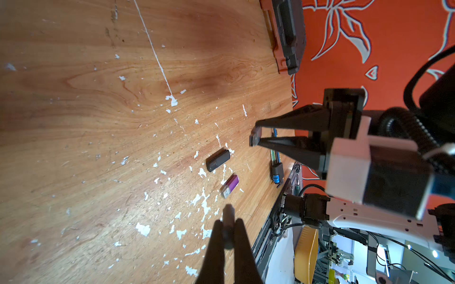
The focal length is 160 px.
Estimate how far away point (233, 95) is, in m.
0.30
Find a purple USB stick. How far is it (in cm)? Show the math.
Location: (231, 184)
Edge pixels: (222, 195), (237, 175)
Apparent size = sqrt((237 - 222)^2 + (195 - 175)^2) = 25 px
True size: about 4.7 cm
Depth = focal length * true size / apparent size = 160 * 4.7 / 25 = 30.1 cm
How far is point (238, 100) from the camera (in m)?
0.32
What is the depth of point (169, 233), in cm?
19.8
